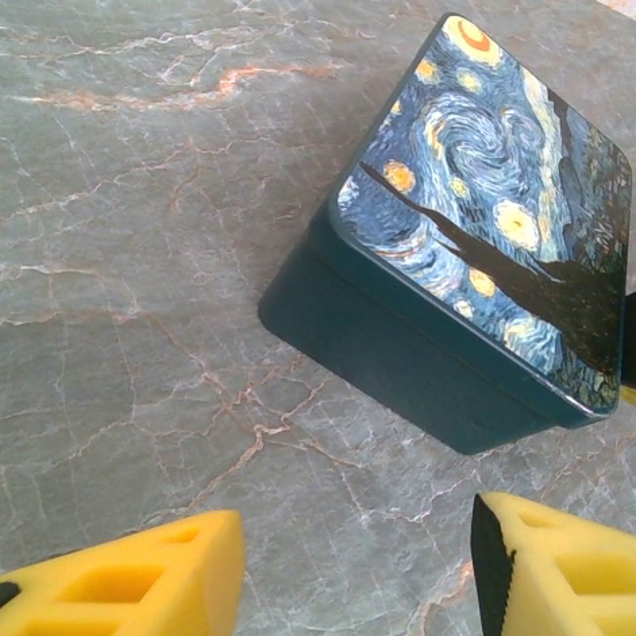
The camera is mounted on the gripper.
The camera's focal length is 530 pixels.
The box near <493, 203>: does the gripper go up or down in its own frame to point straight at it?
Up.
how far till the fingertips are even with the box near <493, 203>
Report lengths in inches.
About 5.5 in.
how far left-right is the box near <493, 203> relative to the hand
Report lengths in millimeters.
53 mm right.
